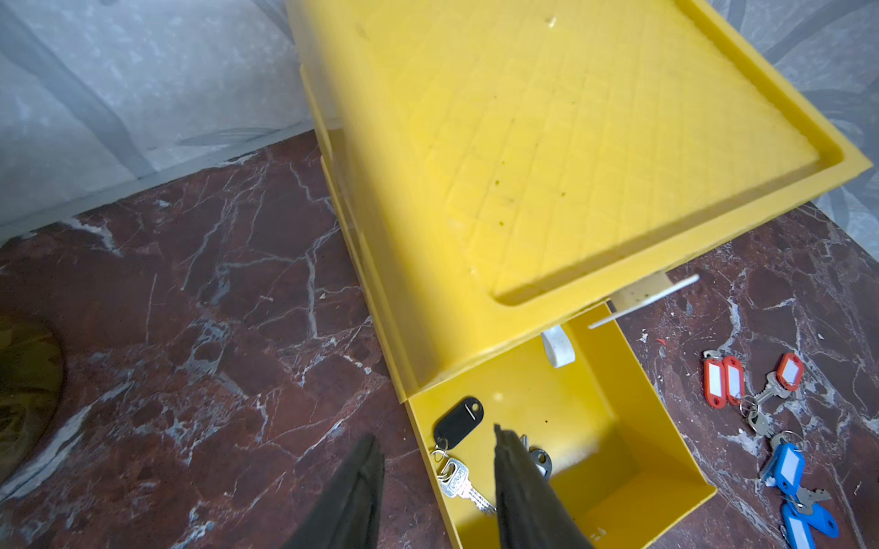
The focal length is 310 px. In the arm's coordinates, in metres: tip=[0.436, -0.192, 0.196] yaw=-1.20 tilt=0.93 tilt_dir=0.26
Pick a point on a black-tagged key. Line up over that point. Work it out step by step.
Black-tagged key: pixel (459, 420)
Where the gripper would land: (404, 439)
Gap right in the image: about 0.046 m
Gap up in the image: about 0.013 m
Image right, in the arm's axes = (cos(yaw), sin(yaw)) = (cos(-1.20), sin(-1.20)) = (0.362, -0.932)
Image up, in the arm's axes = (-sin(yaw), cos(yaw)) = (0.932, 0.362)
Move = gap right * image right + gap up * image up = 0.046 * (0.362, -0.932) + 0.013 * (0.932, 0.362) = (0.029, -0.038) m
Goal = tip + move = (0.436, -0.192) + (0.029, -0.038) = (0.465, -0.230) m
Distance to move = sqrt(0.029^2 + (-0.038)^2) = 0.048 m
Already lined up (within 0.02 m)? 0.048 >= 0.02, so no
